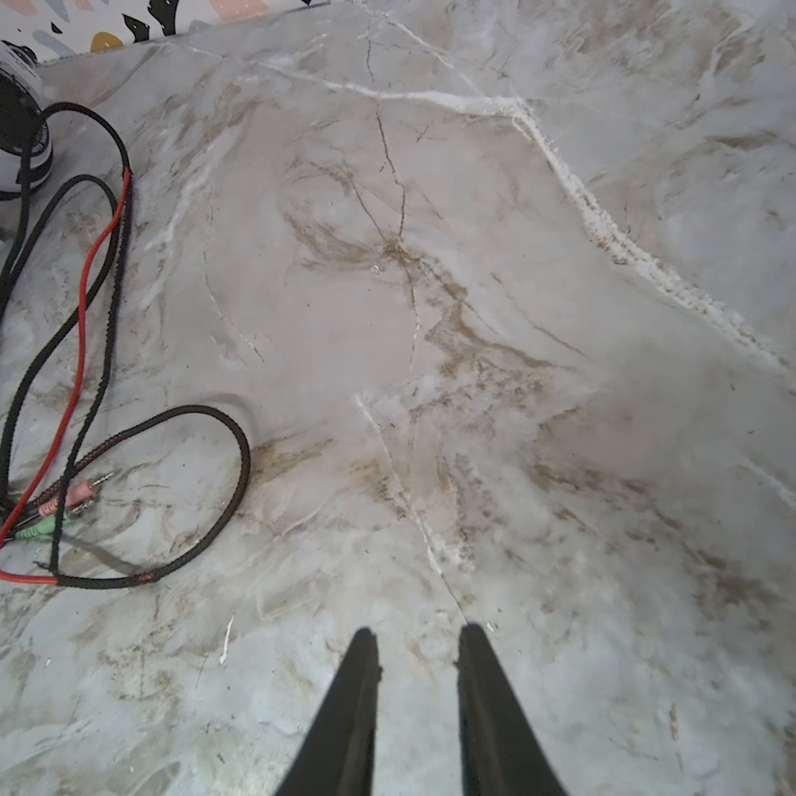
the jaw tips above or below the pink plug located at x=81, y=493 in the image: Below.
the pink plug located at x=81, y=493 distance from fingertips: 0.244 meters.
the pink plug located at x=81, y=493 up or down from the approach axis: Down.
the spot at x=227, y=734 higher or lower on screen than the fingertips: Lower.
